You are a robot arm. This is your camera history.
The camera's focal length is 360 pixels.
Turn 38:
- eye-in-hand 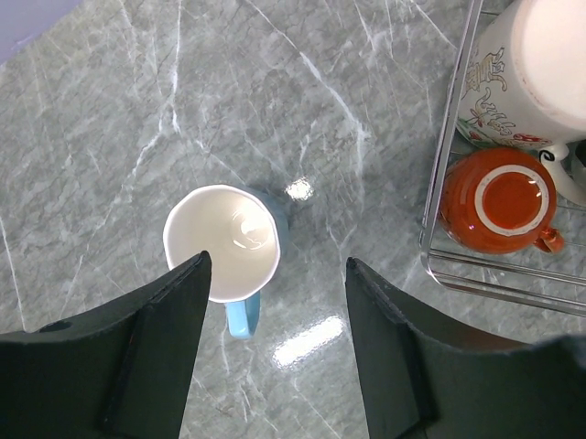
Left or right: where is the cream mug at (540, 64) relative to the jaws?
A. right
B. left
A
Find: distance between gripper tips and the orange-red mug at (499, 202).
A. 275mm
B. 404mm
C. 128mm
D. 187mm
D
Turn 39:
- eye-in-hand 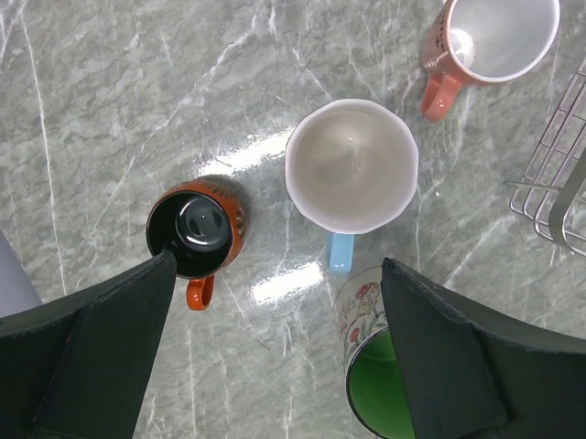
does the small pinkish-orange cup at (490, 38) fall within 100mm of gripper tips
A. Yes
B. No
B
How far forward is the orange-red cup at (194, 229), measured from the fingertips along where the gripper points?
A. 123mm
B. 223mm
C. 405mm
A
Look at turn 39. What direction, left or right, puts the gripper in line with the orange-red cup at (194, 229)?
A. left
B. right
A
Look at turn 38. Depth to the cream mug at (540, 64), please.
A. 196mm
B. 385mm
A
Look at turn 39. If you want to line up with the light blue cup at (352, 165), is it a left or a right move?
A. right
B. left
A
